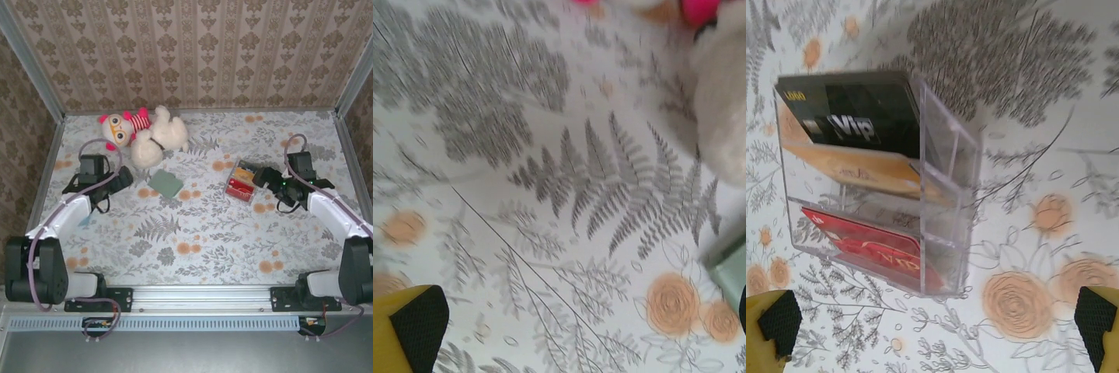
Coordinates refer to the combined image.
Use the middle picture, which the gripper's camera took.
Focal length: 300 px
Judging from the image, how far is the surface at [393, 89] from the surface at [626, 80]?
I'd say 15.8 cm.

In this picture, how far from the camera is the surface at [626, 80]?
Its depth is about 22.7 cm.

Distance from the surface at [449, 131] to the surface at [558, 154]?
Just about 7.0 cm.

Could you estimate how far the surface at [588, 149] is from the camera?
I'd estimate 21.1 cm.

what is distance of the surface at [653, 241] to the camera
I'd estimate 20.5 cm.

Can you measure the surface at [588, 149] to the surface at [578, 299]?
About 10.0 cm, straight-line.

